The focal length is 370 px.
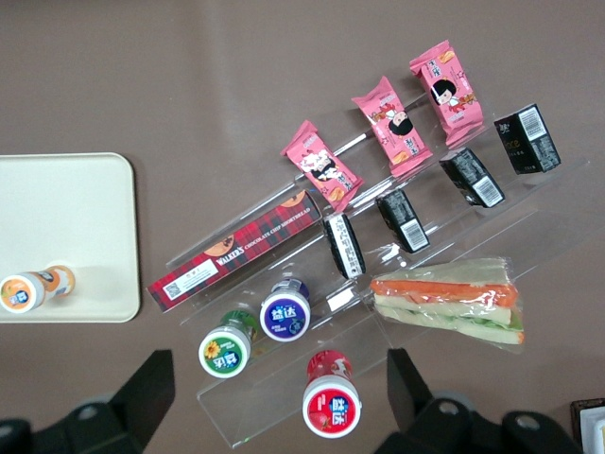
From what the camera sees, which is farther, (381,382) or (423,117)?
(381,382)

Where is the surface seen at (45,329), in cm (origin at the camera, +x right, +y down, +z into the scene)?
(-42.5, 16.7, 58.8)

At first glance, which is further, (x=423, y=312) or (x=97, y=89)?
(x=97, y=89)

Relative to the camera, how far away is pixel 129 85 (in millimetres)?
552

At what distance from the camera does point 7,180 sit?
0.569m

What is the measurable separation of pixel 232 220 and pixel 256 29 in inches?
11.31

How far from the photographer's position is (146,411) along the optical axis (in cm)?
11.5

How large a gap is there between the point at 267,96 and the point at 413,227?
0.977ft

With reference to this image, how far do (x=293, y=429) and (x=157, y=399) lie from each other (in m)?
0.537

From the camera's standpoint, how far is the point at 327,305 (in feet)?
1.834

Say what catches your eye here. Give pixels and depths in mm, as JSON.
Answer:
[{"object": "red-capped bottle", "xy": [331, 402], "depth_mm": 337}]

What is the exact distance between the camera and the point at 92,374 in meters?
0.591

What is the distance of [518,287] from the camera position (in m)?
0.550

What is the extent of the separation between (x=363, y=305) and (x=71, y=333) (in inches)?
18.66

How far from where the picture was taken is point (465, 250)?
0.549 m

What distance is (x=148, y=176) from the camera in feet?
1.842

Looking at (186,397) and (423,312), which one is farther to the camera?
(186,397)

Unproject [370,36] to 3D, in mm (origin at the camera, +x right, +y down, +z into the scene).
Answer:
(93, -280, 531)
